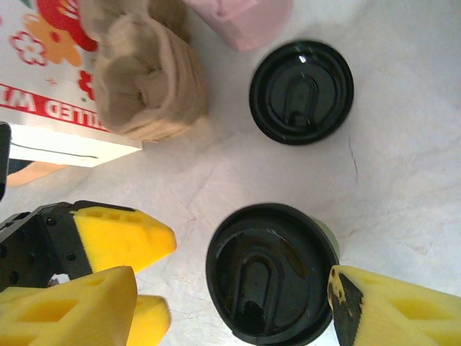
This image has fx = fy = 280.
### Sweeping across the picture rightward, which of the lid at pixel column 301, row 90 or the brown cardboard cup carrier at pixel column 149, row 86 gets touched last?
the lid

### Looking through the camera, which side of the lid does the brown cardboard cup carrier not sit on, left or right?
right

